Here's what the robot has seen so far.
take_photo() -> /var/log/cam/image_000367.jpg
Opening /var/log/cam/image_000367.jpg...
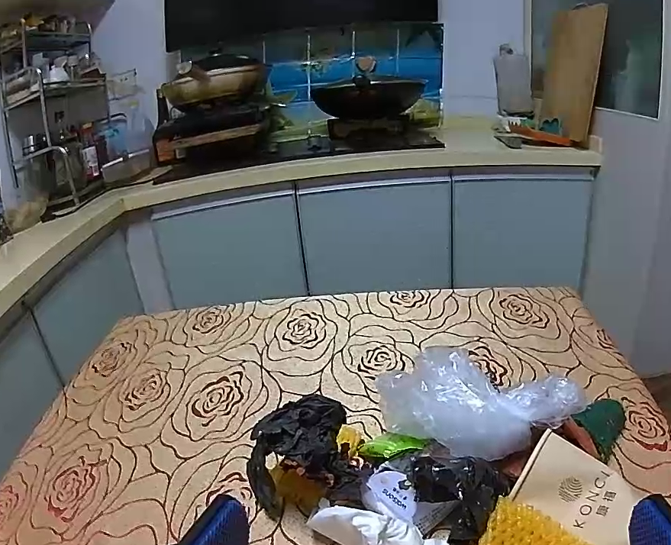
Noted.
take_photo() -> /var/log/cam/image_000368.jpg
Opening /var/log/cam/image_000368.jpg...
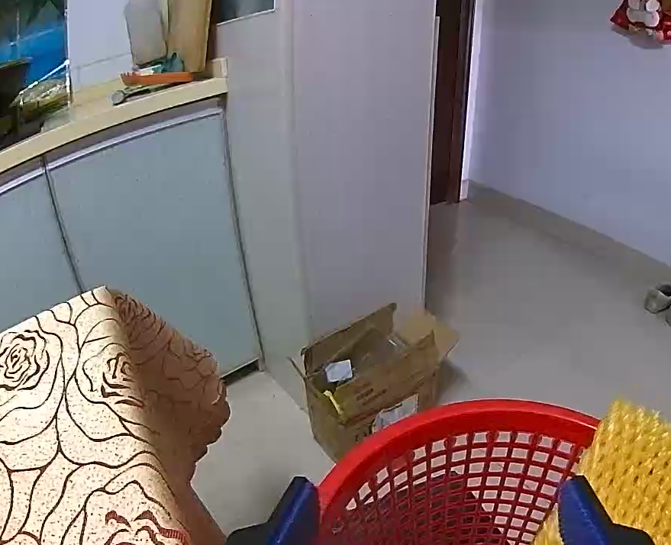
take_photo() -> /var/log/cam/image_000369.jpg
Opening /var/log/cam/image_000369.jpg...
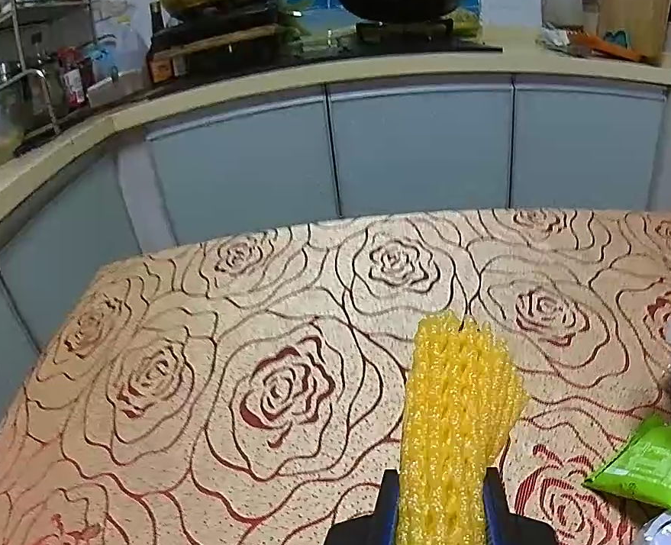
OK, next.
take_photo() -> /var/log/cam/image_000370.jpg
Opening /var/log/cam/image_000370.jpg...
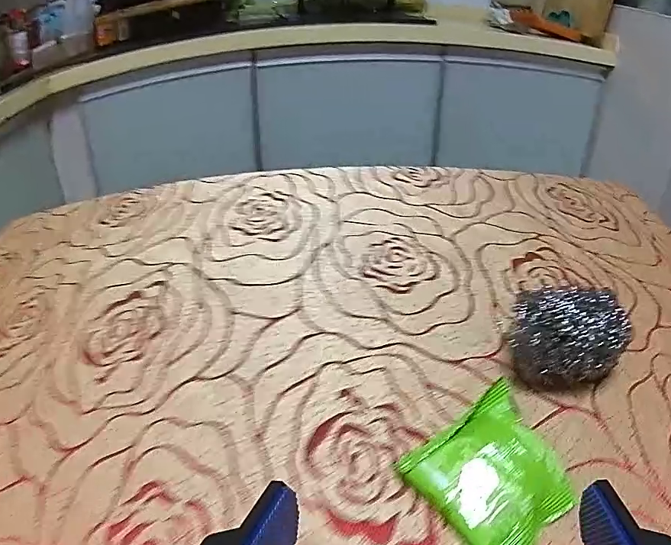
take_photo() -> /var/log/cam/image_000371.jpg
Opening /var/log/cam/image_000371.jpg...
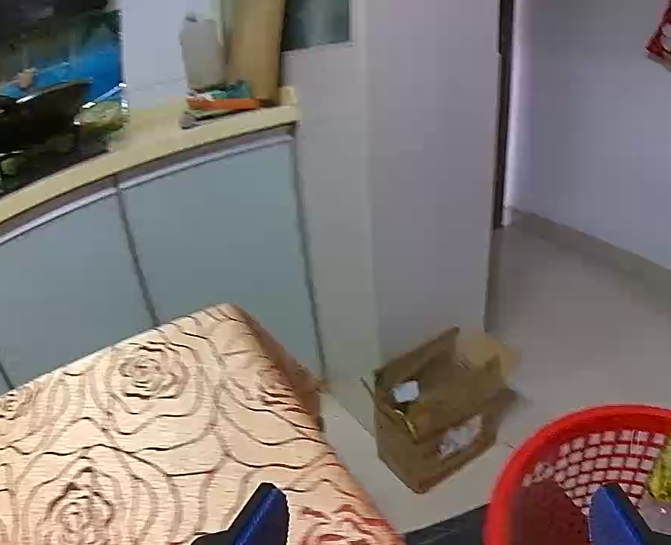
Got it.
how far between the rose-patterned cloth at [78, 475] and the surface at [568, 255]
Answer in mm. Around 2093 millimetres
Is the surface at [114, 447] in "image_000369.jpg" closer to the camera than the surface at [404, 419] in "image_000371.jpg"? Yes
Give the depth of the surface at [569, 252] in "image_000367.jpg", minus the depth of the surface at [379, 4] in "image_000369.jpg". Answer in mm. 211 millimetres
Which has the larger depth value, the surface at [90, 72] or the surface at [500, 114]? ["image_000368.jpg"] The surface at [500, 114]
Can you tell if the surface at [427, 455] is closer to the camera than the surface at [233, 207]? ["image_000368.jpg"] Yes
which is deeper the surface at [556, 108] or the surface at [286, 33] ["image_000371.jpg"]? The surface at [556, 108]
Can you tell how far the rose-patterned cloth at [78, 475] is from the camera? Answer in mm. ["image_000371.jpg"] Around 257 millimetres
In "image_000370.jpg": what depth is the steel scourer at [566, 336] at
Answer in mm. Around 185 millimetres
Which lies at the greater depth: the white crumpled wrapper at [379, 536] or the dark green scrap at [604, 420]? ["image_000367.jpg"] The dark green scrap
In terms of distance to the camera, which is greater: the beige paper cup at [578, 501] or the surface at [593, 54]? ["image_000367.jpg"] The surface at [593, 54]
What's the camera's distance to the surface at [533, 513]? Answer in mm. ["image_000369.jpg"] Around 166 millimetres
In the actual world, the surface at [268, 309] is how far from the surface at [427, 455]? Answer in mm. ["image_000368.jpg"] Around 883 millimetres
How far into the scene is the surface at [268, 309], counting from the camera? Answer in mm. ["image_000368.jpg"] Around 1096 millimetres
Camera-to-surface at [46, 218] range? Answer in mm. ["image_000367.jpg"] Around 1064 millimetres
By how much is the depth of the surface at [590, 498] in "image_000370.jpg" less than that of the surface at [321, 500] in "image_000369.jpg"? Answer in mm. 102 millimetres
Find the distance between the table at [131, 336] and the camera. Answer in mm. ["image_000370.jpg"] Around 251 millimetres
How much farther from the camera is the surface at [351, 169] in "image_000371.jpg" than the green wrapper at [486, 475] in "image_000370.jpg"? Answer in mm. 693 millimetres
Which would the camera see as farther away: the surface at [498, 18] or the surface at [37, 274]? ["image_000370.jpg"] The surface at [498, 18]
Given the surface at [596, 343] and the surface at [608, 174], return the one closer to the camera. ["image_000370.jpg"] The surface at [596, 343]
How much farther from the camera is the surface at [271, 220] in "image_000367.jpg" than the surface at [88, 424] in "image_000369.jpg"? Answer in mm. 847 millimetres
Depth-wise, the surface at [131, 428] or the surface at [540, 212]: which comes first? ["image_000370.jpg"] The surface at [131, 428]
